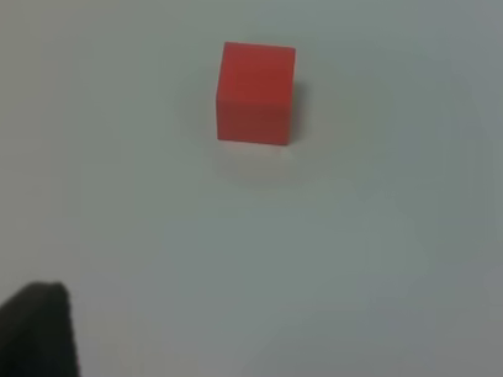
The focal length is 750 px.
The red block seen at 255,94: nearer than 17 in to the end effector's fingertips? Yep.
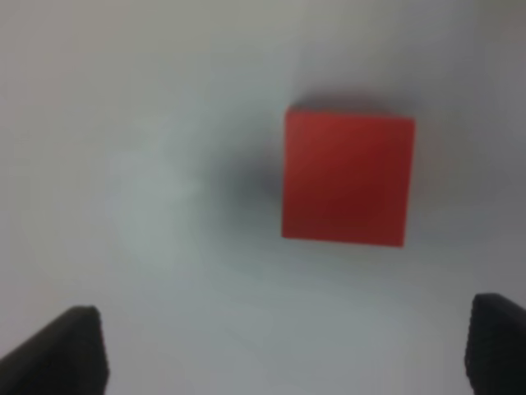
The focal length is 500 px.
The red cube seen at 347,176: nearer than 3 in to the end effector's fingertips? Yep.
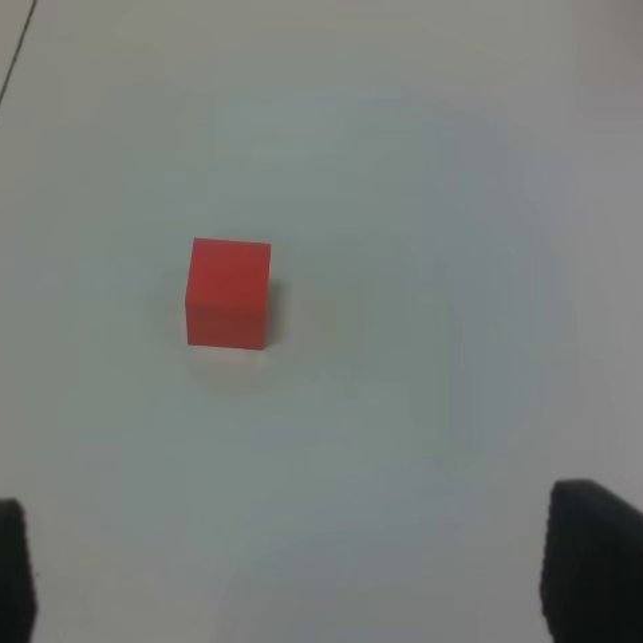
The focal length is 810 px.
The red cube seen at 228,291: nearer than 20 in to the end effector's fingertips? Yep.
